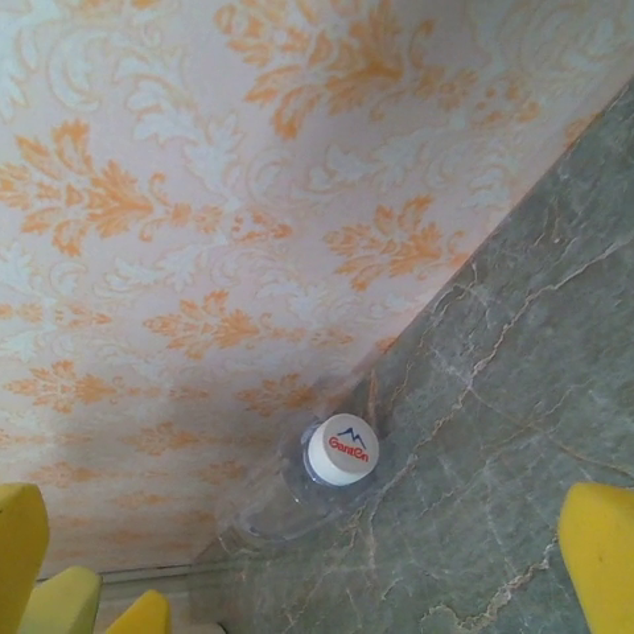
Check whether the width of the white cap is under 8 cm. True or false? -> True
